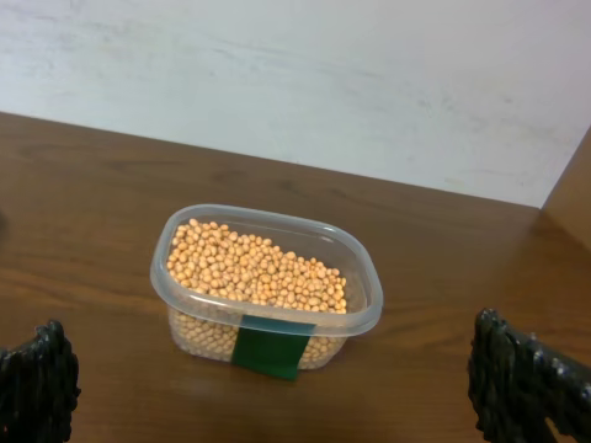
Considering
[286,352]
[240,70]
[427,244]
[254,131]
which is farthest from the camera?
[254,131]

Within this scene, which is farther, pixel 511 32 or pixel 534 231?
pixel 534 231

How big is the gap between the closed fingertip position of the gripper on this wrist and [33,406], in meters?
0.049

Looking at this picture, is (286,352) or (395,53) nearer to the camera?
(286,352)

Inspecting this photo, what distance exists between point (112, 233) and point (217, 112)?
27.2 centimetres

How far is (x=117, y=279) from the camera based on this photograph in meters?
0.324

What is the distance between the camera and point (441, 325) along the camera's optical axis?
386mm

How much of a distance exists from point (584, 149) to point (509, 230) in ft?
0.695

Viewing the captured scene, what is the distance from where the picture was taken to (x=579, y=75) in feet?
2.062

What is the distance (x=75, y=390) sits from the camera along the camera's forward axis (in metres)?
0.095

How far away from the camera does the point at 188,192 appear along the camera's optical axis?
1.554 feet

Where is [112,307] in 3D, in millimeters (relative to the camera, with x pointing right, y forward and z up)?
(-142, 300, -67)

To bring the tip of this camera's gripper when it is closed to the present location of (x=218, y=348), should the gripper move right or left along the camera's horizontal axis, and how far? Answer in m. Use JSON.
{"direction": "left", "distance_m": 0.045}

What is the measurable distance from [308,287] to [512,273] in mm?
323

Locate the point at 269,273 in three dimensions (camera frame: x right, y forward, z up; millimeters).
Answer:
(-21, 301, -39)

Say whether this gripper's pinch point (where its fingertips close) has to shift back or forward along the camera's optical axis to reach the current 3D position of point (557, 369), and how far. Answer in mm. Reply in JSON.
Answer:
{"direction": "back", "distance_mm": 23}

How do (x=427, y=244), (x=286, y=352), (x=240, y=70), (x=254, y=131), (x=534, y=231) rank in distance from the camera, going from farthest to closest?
(x=534, y=231) → (x=254, y=131) → (x=240, y=70) → (x=427, y=244) → (x=286, y=352)

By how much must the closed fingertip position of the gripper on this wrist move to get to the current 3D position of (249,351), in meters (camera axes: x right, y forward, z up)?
(-0.024, 0.176, -0.054)

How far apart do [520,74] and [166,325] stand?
61.0 cm

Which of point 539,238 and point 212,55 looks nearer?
point 212,55

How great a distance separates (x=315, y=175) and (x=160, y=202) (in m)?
0.253

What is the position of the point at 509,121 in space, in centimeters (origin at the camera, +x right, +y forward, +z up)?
(33.3, 65.1, 15.7)

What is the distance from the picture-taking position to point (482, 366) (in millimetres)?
88

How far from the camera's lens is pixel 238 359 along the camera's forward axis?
0.917 feet

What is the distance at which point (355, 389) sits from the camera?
11.70 inches

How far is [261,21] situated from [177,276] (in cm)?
40.7

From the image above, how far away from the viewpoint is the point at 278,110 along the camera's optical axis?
1.929 feet
